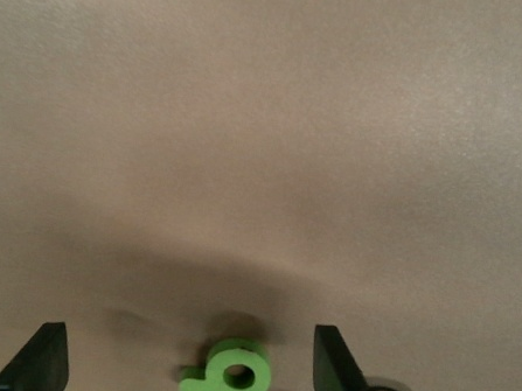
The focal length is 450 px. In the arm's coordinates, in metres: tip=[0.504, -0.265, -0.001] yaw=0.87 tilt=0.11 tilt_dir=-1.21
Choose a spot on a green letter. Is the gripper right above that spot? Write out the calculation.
Green letter: at (229, 375)
Spot straight below the gripper: (192, 344)
Error right in the picture ~ 0.014 m
Error up in the picture ~ -0.012 m
Picture right, in the arm's axes = (cos(yaw), sin(yaw)) = (cos(0.87), sin(0.87)) = (0.645, 0.764)
Picture up, in the arm's axes = (-sin(yaw), cos(yaw)) = (-0.764, 0.645)
Move = error right * picture right + error up * picture up = 0.014 * (0.645, 0.764) + (-0.012) * (-0.764, 0.645) = (0.018, 0.003) m
New position = tip + move = (0.504, -0.265) + (0.018, 0.003) = (0.522, -0.262) m
Length of the move = sqrt(0.018**2 + 0.003**2) = 0.018 m
Lined up (within 0.02 m)? 0.018 < 0.02, so yes
